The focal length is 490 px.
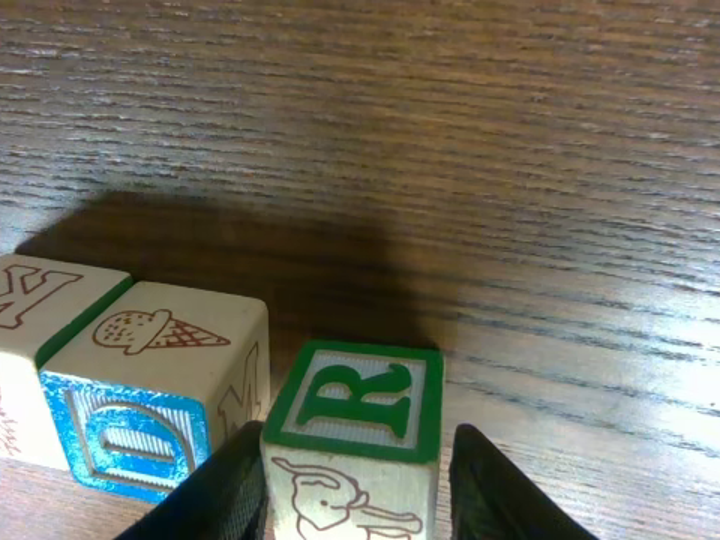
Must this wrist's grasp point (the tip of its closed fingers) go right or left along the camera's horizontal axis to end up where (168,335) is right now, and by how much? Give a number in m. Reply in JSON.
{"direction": "left", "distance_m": 0.034}

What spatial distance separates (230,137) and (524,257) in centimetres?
5.7

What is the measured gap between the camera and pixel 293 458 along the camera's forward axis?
7.8cm

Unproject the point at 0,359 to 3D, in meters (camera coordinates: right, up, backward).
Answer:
(-0.060, -0.015, -0.080)

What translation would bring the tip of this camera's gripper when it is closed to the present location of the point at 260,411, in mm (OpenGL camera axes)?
(-20, 5, -8)

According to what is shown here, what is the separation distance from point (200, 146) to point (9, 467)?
131mm

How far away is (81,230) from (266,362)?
0.05 meters

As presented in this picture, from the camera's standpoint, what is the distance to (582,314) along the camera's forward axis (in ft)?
0.30

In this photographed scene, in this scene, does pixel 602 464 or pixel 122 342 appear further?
pixel 602 464

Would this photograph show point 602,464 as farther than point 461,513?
Yes

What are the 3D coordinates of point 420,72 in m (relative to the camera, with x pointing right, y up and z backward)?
(0.010, 0.031, -0.076)

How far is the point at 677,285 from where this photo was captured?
85mm

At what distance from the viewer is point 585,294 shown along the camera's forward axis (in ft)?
0.29

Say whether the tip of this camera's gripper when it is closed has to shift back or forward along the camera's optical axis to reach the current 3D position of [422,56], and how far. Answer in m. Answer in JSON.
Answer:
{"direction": "back", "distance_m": 0.020}

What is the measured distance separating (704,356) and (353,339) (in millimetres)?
67

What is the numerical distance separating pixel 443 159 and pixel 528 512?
5.4cm

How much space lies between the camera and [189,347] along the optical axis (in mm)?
86

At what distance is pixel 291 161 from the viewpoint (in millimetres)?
86

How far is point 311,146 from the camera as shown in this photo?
0.09 metres

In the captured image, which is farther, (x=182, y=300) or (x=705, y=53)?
(x=182, y=300)

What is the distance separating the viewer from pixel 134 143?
90 mm

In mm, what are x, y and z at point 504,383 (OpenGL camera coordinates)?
(30, -24, -102)

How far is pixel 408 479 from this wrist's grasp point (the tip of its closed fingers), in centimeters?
2.0

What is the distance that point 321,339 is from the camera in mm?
104
